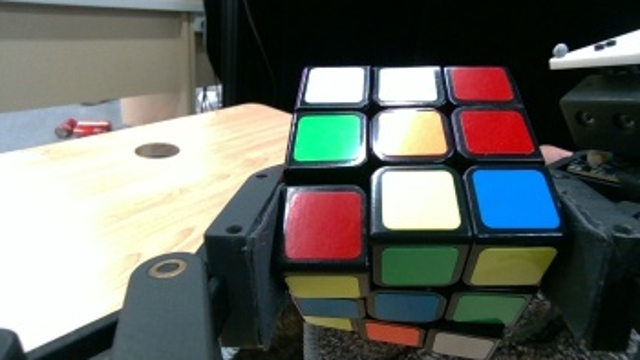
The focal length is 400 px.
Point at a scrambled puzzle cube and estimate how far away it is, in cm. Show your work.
Position in the image: (423, 227)
Edges: (284, 192), (561, 220)
Span in pixels = sqrt((561 - 284)^2 + (220 - 192)^2) = 278 px
True span: about 6.1 cm
Depth = focal length * true span / span in pixels = 400 * 6.1 / 278 = 8.8 cm
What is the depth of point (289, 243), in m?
0.09
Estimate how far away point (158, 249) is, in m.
0.31
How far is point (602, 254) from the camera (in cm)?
7.0
